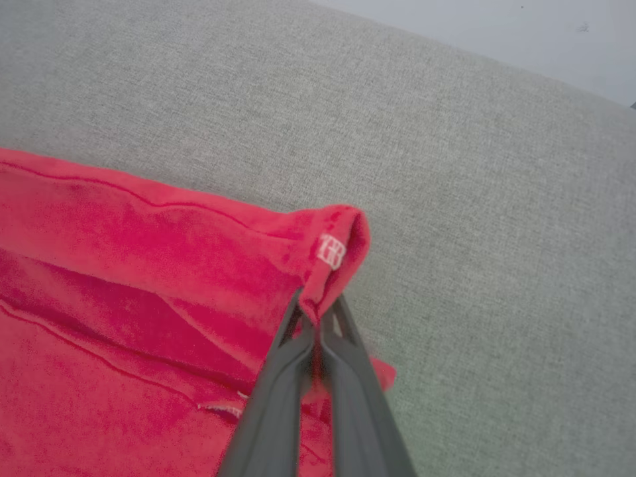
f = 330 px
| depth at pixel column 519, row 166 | 8in |
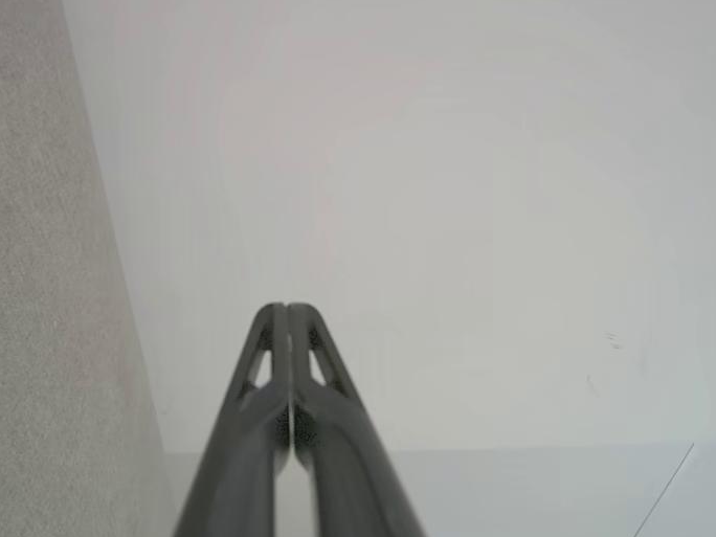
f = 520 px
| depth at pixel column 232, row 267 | 26in |
